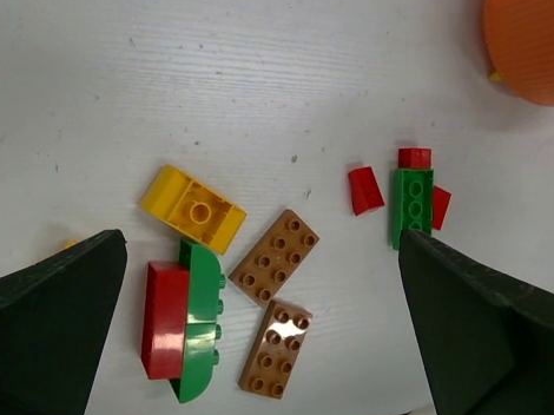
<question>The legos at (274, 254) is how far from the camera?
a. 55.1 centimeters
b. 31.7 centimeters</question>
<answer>b.</answer>
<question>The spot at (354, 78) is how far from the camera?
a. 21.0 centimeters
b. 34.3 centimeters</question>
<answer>b.</answer>
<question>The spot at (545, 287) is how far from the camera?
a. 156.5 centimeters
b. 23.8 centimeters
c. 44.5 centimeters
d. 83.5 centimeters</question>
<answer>c.</answer>
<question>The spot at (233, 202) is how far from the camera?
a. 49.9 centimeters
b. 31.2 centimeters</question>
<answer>b.</answer>
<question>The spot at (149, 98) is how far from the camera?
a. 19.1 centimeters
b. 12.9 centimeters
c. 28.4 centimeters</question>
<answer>c.</answer>
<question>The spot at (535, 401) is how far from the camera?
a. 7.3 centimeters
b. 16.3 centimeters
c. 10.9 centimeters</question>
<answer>a.</answer>
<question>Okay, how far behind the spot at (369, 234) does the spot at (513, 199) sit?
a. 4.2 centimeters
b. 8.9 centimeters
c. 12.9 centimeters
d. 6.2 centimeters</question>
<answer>d.</answer>
